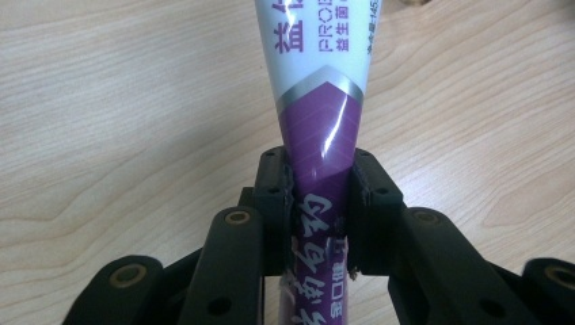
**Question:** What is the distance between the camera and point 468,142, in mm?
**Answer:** Its depth is about 196 mm.

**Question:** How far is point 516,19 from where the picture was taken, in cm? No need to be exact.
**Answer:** The camera is 21 cm from point 516,19.

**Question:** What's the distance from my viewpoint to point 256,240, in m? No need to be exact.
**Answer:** Looks like 0.06 m.

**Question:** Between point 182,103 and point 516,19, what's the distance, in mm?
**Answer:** Approximately 238 mm.

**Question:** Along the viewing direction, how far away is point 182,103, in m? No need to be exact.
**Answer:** Point 182,103 sits about 0.17 m away.

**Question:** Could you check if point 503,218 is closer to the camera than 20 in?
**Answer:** yep

